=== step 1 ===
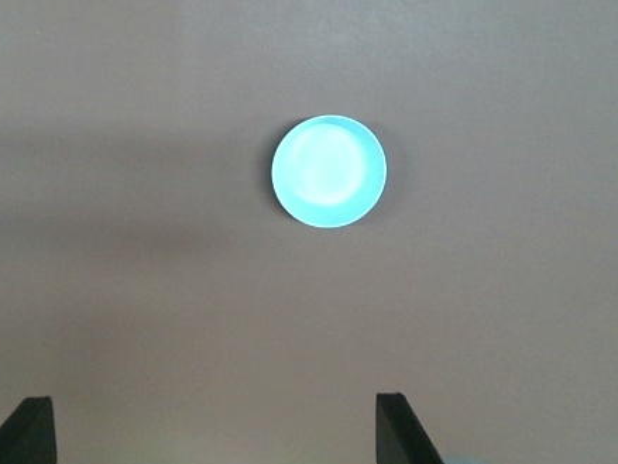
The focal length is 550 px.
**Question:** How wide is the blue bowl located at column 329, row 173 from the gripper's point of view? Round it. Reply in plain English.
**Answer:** roughly 0.12 m

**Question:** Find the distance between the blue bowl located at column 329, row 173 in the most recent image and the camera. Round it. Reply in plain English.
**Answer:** The blue bowl located at column 329, row 173 in the most recent image sits about 0.61 m away.

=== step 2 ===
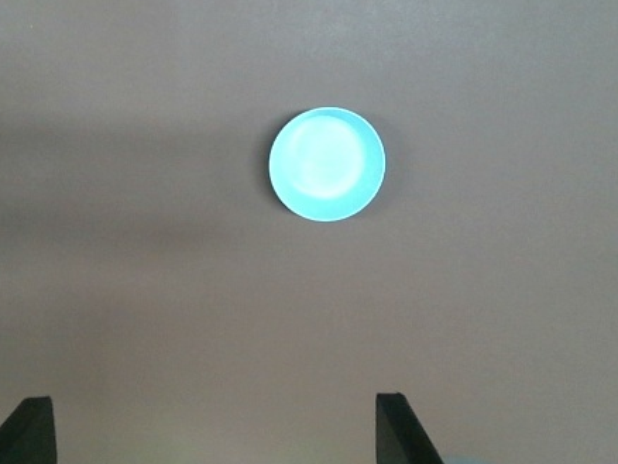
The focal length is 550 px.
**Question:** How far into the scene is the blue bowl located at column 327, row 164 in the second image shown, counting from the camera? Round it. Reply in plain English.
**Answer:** The camera is 0.60 m from the blue bowl located at column 327, row 164 in the second image shown.

